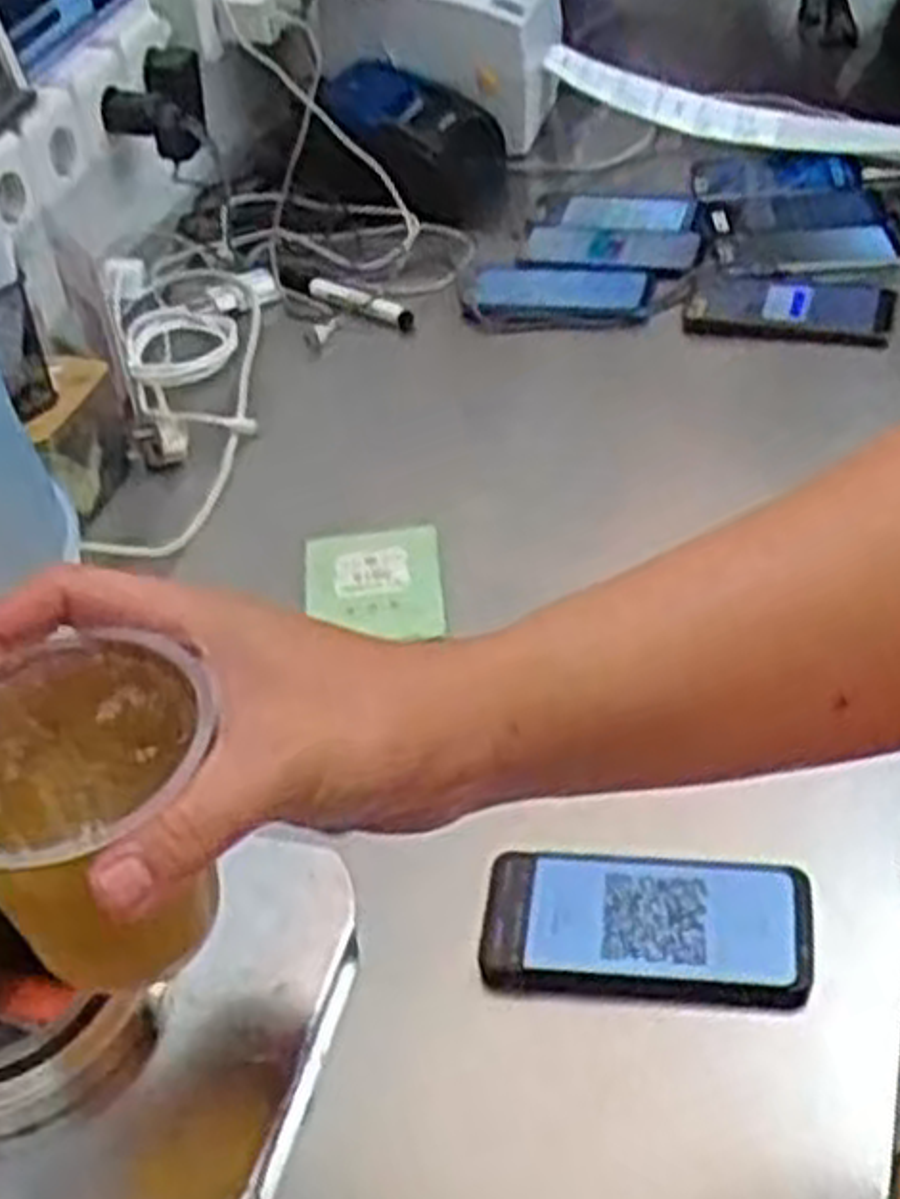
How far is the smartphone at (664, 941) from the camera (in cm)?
74.7
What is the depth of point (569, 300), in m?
1.260
